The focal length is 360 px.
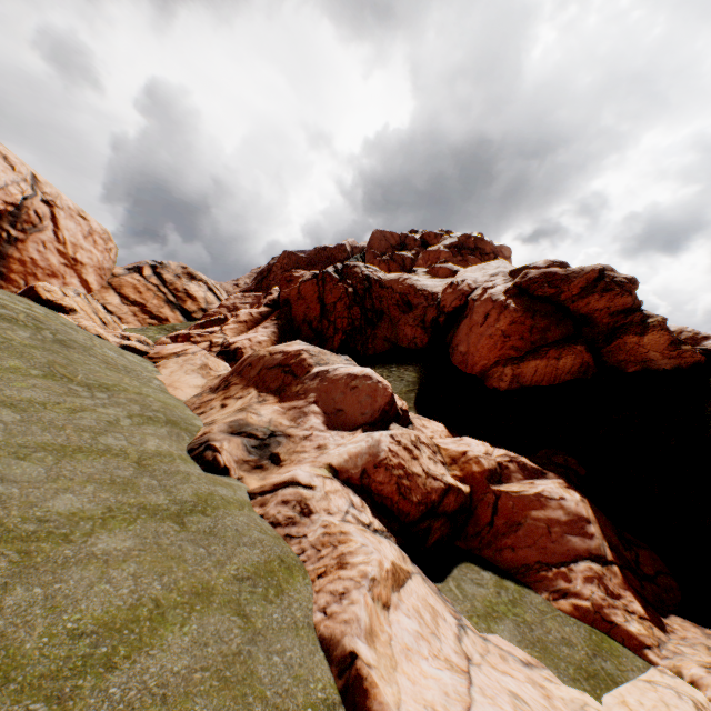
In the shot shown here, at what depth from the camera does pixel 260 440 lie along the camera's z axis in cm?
1557

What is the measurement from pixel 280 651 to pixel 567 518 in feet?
44.6

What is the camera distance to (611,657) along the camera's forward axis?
1146 cm

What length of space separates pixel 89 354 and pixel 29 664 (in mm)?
17493

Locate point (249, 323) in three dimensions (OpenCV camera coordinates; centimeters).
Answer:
(-1220, -364, 4088)

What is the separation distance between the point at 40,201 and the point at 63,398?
4271cm

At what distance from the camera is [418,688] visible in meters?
6.79

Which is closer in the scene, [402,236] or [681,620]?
[681,620]

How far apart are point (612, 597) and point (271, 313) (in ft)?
129

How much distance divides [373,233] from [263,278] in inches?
987

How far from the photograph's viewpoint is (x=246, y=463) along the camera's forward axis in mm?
14289

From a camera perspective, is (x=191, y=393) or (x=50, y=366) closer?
(x=50, y=366)

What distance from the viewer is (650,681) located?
10711 mm

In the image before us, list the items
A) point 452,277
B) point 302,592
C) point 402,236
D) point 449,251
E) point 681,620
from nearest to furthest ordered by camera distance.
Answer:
1. point 302,592
2. point 681,620
3. point 452,277
4. point 449,251
5. point 402,236

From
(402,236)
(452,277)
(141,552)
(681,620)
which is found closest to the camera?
(141,552)

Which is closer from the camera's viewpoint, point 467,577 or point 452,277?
point 467,577

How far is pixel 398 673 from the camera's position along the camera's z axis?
688 centimetres

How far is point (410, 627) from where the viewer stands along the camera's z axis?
849cm

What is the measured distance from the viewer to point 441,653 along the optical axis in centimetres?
815

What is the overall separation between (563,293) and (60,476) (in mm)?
29550

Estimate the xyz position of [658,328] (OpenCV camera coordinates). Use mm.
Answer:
(19493, -1753, 22891)

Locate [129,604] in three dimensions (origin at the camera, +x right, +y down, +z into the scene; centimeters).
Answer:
(-423, 466, 665)

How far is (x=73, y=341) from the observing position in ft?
64.6
